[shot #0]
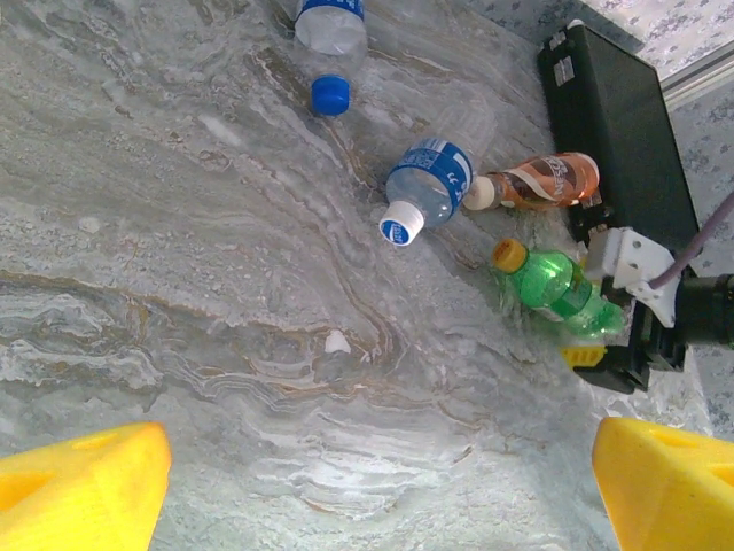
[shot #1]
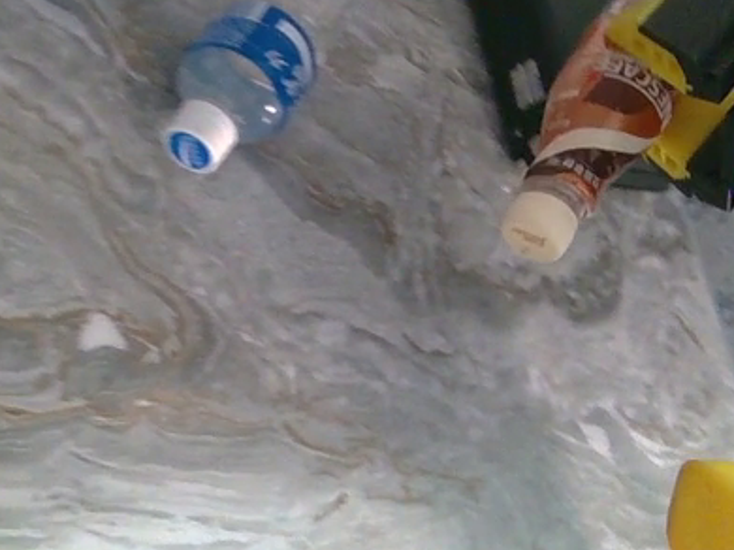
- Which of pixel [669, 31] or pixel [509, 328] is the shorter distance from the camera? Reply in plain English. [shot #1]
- That's pixel [669, 31].
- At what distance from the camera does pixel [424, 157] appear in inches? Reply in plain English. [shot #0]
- Close to 14.2in.
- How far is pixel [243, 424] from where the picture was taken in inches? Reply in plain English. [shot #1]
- Its depth is about 14.5in.
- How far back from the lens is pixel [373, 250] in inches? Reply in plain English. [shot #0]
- Roughly 15.0in.
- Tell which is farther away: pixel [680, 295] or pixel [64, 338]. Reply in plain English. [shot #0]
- Pixel [680, 295] is further away.
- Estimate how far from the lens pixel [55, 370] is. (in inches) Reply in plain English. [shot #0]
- Roughly 9.6in from the viewpoint.
